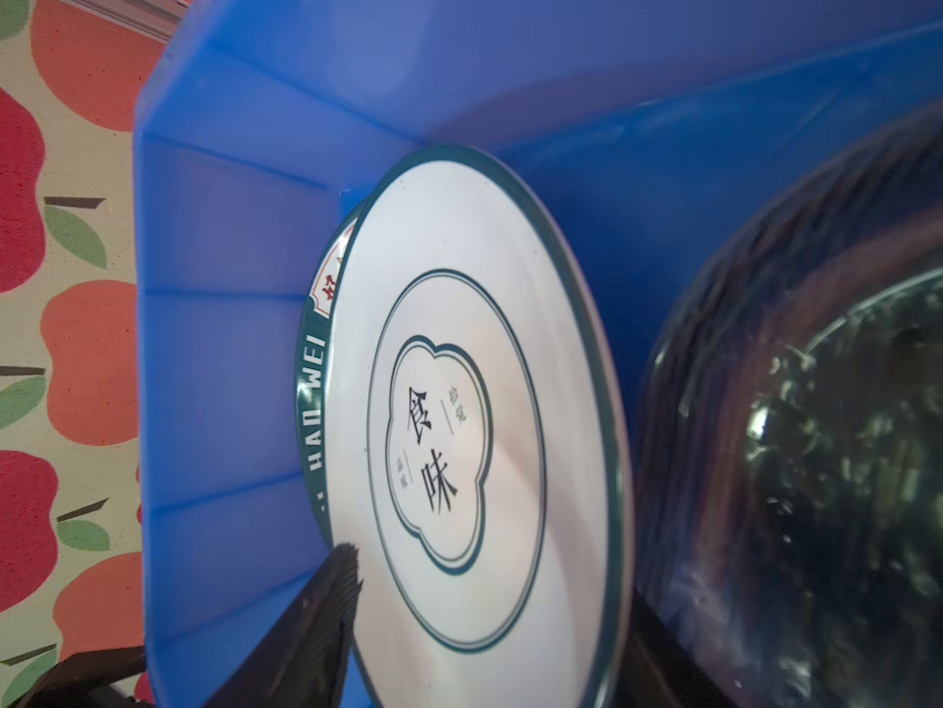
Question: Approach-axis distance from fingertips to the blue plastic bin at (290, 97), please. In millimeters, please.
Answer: 90 mm

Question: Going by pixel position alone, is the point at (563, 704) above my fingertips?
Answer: no

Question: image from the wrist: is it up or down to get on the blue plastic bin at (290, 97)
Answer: up

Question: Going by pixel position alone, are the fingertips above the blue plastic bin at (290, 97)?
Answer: no

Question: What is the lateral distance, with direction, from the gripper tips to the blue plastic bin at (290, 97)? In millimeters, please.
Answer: 56 mm left

